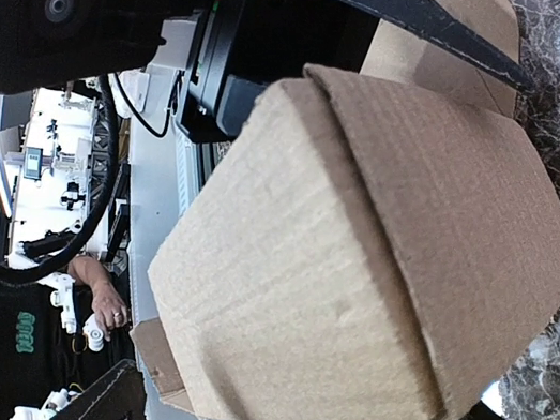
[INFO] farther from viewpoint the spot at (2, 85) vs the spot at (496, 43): The spot at (496, 43).
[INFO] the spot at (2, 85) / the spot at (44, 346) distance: 41.1 inches.
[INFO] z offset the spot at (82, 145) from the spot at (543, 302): 121.8 inches.
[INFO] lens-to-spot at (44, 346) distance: 32.2 inches.
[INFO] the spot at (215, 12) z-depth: 4.2 inches.
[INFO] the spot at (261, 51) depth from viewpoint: 4.4 inches.
